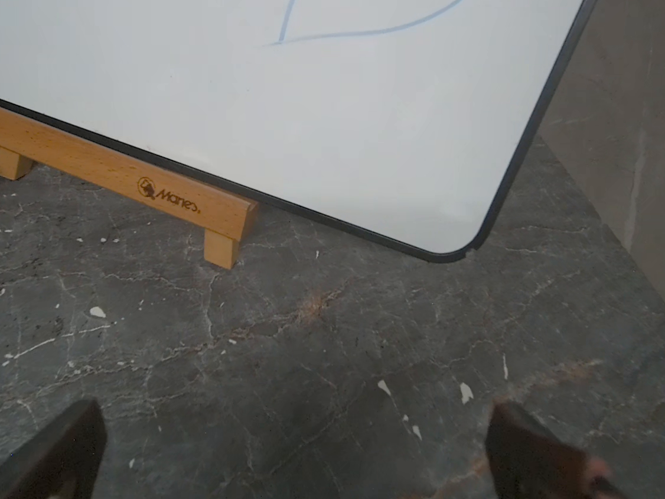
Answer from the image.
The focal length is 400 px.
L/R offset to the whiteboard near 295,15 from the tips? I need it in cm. left: 0.5
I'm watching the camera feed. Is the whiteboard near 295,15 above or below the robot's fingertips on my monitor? above
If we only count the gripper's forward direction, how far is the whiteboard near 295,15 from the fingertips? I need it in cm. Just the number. 14.9
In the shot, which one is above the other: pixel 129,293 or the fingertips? pixel 129,293
